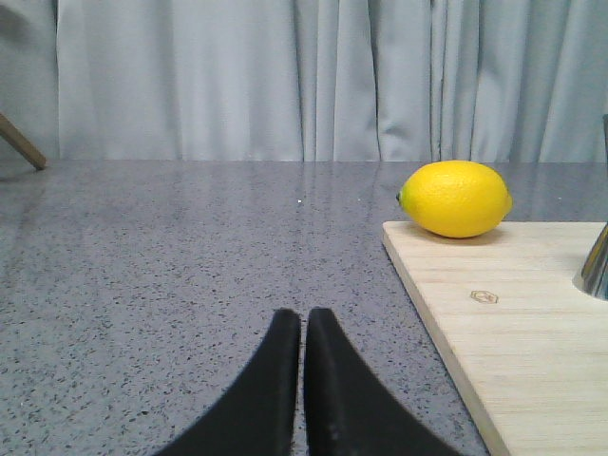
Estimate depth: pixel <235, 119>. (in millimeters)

715 mm

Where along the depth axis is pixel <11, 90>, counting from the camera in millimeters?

676 mm

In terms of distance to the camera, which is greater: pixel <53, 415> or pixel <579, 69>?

pixel <579, 69>

